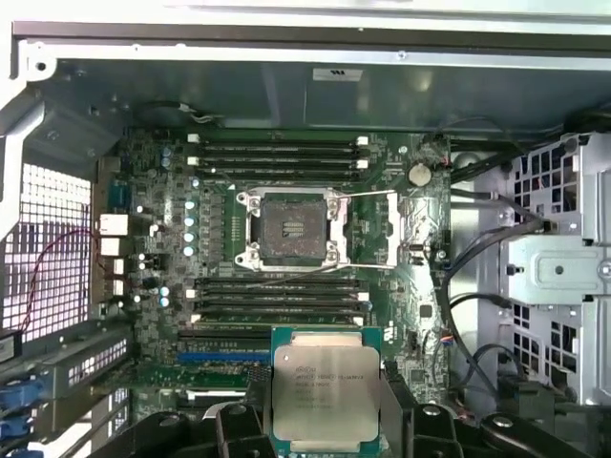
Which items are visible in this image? Processor, motherboard, socket, memory slots, cables, computer case, gripper
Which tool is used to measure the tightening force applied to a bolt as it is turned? A torque wrench
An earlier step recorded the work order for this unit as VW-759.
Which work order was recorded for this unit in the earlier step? VW-759
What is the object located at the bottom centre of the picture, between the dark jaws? A computer processor (CPU)
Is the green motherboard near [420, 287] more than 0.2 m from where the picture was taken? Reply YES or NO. YES
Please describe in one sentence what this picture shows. A gripper holds a processor above the open socket of a green motherboard inside a metal computer case.
